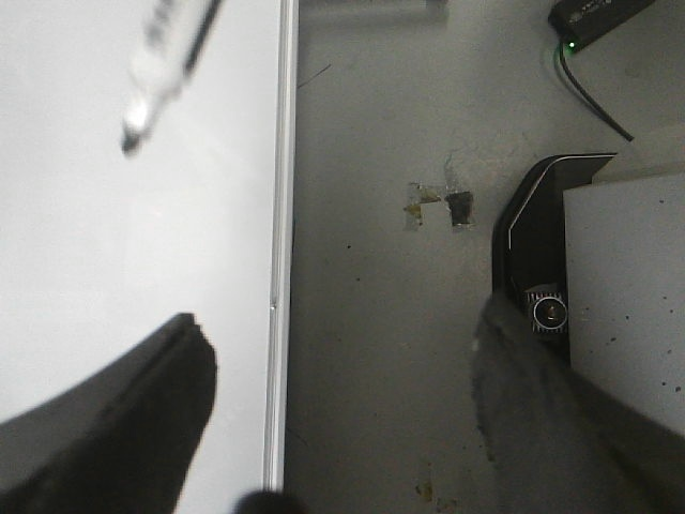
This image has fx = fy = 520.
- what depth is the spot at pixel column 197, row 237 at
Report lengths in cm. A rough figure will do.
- Approximately 33 centimeters.
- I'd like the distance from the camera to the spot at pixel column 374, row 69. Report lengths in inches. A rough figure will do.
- Approximately 43 inches.
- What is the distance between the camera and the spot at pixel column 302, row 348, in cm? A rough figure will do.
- Approximately 105 centimeters.
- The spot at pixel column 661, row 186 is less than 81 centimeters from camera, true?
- Yes.
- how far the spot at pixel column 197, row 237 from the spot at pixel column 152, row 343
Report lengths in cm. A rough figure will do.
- Approximately 24 centimeters.
